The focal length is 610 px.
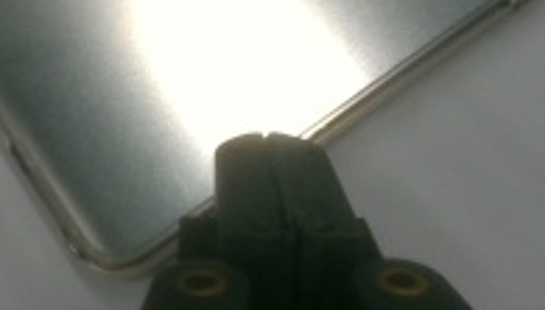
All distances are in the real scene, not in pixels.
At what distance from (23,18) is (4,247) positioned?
0.049 m

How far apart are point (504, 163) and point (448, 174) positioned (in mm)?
11

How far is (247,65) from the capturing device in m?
0.123

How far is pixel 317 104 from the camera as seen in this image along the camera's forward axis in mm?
121

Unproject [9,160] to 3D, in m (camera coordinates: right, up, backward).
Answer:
(-0.052, -0.001, -0.115)

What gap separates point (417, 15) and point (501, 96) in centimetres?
2.3

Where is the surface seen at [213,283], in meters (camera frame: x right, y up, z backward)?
(-0.007, -0.015, -0.069)

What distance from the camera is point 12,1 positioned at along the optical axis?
125 mm

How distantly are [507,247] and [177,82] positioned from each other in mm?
69

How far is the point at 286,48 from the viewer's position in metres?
0.125

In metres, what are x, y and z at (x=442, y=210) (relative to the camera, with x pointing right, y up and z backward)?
(0.031, -0.010, -0.117)

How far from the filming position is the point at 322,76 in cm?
12.3

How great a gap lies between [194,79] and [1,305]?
57mm

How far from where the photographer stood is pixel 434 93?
124 millimetres

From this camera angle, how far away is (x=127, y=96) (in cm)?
12.0

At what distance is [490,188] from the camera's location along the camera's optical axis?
0.118 m

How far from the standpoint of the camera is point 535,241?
116mm

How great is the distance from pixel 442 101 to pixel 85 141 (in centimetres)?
7.1
